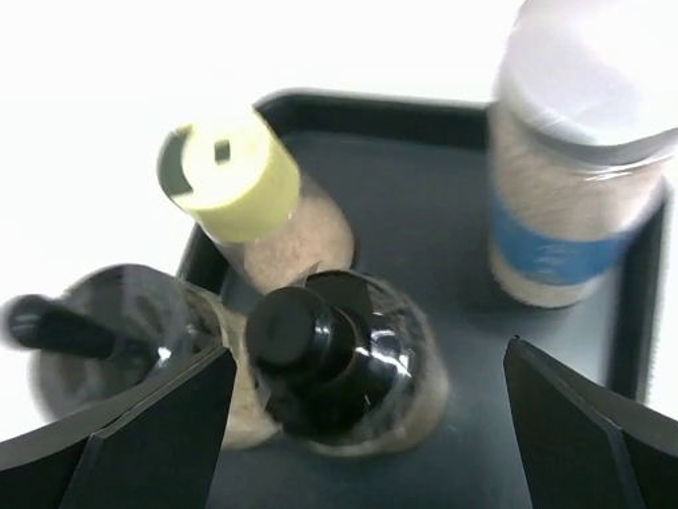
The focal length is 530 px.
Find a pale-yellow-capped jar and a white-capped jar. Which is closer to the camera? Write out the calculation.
Pale-yellow-capped jar: pixel (278, 229), depth: about 22.0 cm
White-capped jar: pixel (598, 86), depth: about 13.1 cm
Comparison: 13.1 < 22.0
Closer to the camera: white-capped jar
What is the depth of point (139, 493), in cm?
9.3
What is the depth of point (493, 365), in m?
0.26
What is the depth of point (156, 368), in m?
0.17
